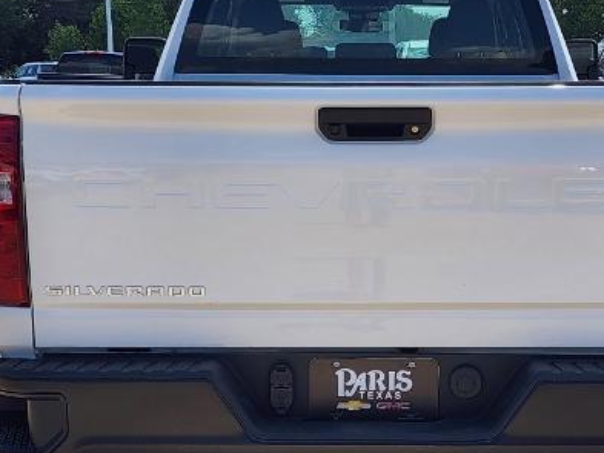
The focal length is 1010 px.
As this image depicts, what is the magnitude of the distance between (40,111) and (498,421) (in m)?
1.50

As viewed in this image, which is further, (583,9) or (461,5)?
(583,9)

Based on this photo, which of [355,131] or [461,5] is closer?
[355,131]

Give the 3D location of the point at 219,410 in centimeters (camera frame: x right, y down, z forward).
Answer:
(-23, 50, 276)

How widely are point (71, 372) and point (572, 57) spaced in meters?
3.07

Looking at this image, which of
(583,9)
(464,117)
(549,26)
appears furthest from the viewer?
(583,9)

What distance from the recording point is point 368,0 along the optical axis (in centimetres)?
448

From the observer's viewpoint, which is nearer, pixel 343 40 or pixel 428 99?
pixel 428 99

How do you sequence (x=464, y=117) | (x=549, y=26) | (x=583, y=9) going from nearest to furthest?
(x=464, y=117) → (x=549, y=26) → (x=583, y=9)

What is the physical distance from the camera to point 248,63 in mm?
4308

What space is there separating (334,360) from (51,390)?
775mm

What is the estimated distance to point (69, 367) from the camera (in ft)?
9.22

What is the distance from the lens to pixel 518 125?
271 centimetres

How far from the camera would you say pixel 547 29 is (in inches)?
176

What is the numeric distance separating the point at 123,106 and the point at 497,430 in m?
1.34

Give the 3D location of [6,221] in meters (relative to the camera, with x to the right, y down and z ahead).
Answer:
(-0.81, -0.01, 2.83)

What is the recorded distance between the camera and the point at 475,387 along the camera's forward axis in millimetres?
2816

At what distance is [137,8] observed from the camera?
58.6 m

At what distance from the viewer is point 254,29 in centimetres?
448

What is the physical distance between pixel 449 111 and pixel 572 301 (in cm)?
63

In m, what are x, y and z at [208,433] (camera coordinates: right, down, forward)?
(-0.26, 0.57, 2.78)

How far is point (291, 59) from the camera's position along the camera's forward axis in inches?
170

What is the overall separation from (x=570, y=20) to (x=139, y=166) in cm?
5134
